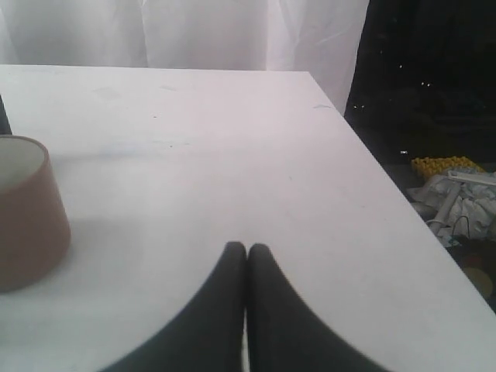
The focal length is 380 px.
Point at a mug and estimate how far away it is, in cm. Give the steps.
Pixel: (26, 213)
Edges: (35, 141), (35, 281)
Size in pixels = 281 - 141 = 140 px
Real size ≈ 10.8 cm
Depth = focal length * real size / size in pixels = 380 * 10.8 / 140 = 29.3 cm
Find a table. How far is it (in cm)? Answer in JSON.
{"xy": [232, 154], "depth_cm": 47.7}
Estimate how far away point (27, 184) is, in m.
0.262
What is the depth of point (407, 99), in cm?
202.5
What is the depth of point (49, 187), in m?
0.284
